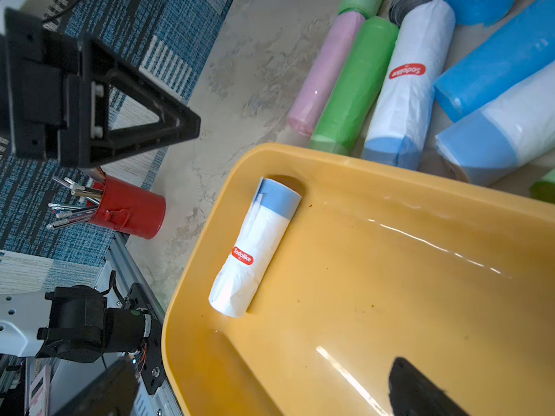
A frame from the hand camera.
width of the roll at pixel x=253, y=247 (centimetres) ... 4
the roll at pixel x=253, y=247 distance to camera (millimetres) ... 284
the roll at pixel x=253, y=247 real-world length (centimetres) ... 15
